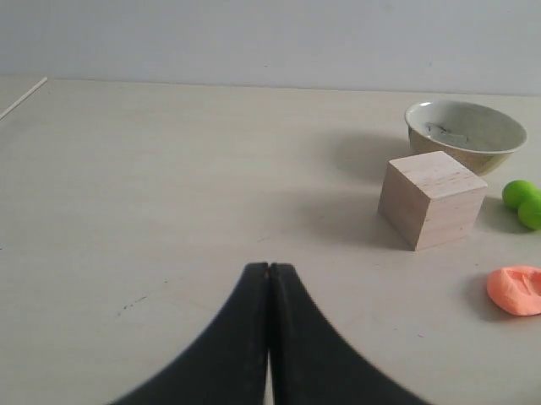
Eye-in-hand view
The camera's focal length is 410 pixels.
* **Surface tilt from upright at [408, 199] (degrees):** 1
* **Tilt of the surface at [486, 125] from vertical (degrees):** 21
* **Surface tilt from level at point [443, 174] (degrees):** 1
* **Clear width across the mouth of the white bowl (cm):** 12.1
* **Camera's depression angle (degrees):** 38
